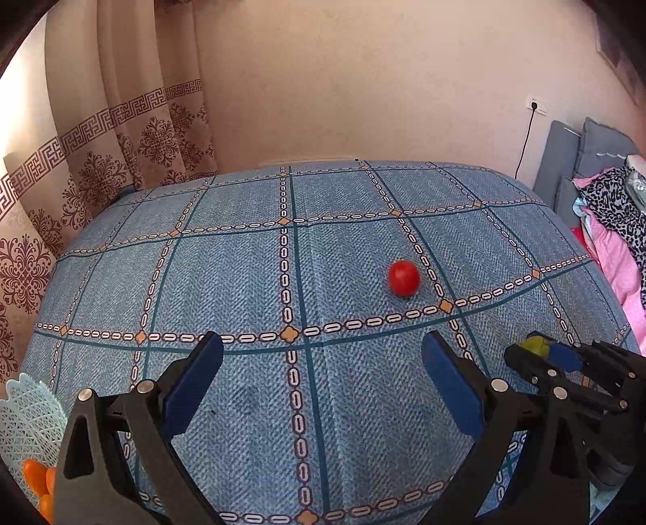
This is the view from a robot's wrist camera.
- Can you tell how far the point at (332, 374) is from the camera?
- Depth: 15.0 centimeters.
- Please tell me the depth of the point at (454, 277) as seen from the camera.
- Roughly 19.9 centimeters.
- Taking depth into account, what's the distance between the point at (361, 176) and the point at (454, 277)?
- roughly 20.3 centimeters
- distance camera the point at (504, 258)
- It's about 20.9 centimeters away.
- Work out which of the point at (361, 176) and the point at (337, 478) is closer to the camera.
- I'd say the point at (337, 478).
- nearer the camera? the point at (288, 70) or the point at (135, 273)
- Going with the point at (135, 273).
